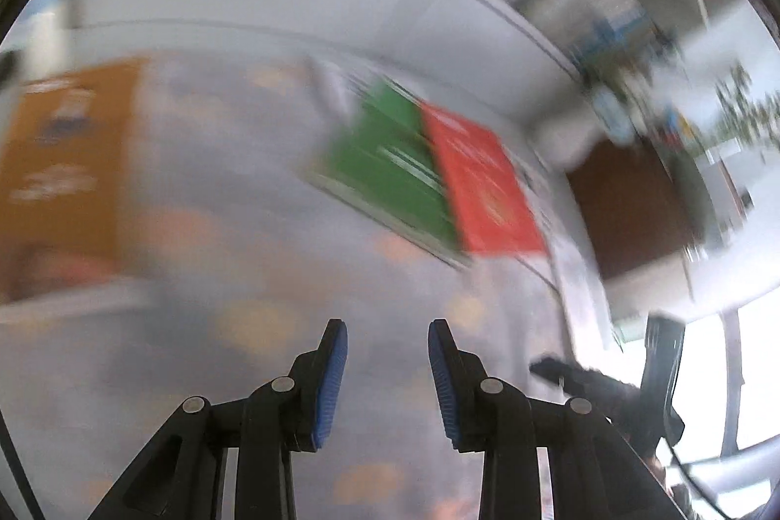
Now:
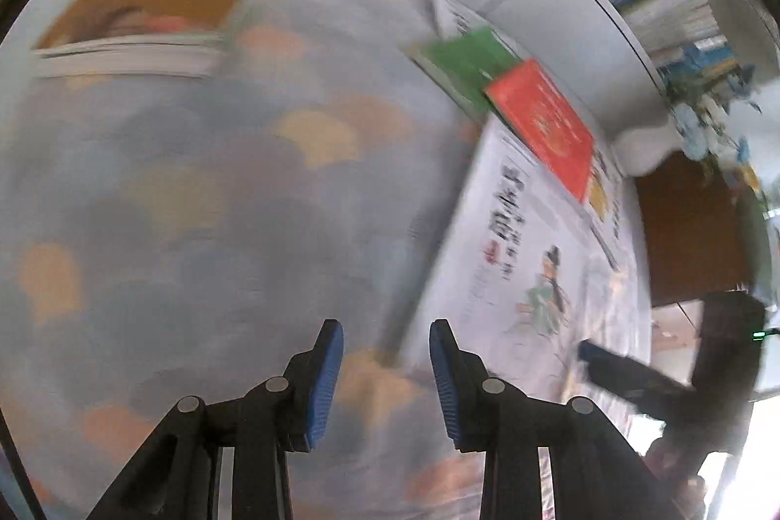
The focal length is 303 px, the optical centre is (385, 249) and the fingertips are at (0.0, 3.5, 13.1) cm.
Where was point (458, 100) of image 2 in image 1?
[379, 217]
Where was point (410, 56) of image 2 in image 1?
[319, 186]
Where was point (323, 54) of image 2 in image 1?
[228, 228]
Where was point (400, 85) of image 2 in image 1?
[319, 230]
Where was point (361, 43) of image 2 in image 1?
[265, 191]
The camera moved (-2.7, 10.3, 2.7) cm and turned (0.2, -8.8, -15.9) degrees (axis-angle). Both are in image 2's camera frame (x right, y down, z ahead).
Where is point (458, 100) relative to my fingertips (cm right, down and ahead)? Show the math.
Match in image 1: (379, 217)
Lens distortion: too large to triangulate
Depth by eye ≈ 23.7 cm
Right of the camera ≈ 6.4 cm
Down from the camera ≈ -13.0 cm
Offset = (right, down, depth) - fingertips = (6.4, -13.0, 23.7) - (0.0, 3.5, 13.1) = (6.4, -16.5, 10.6) cm
Would the fingertips close on that exact spot? no
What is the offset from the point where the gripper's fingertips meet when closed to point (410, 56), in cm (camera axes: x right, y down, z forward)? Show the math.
Match in image 1: (319, 186)
Lens distortion: too large to triangulate
Depth by eye ≈ 22.7 cm
Right of the camera ≈ 2.2 cm
Down from the camera ≈ -16.9 cm
Offset = (right, down, depth) - fingertips = (2.2, -16.9, 22.7) - (0.0, 3.5, 13.1) = (2.2, -20.4, 9.6) cm
Would the fingertips close on that exact spot? no
